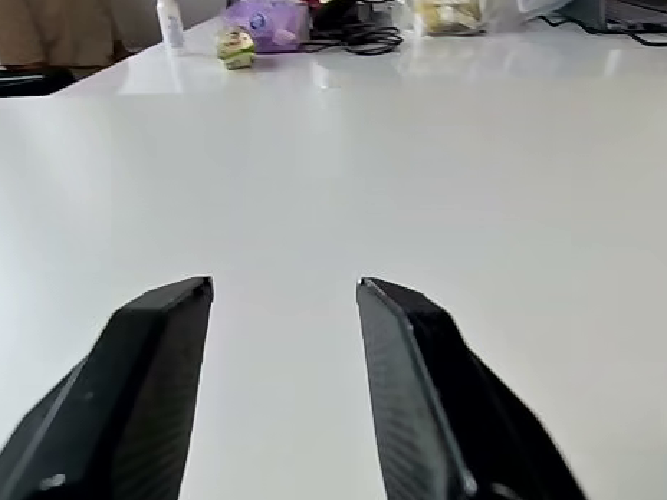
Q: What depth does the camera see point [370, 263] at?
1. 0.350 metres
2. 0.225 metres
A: 2
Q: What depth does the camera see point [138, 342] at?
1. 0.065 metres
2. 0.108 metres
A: 1
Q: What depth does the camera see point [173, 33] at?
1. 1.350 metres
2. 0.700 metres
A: 2
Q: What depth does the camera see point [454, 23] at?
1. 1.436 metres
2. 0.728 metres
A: 2
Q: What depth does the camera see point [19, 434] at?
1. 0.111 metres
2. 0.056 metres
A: 2
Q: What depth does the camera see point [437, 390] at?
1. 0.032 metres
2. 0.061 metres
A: 2
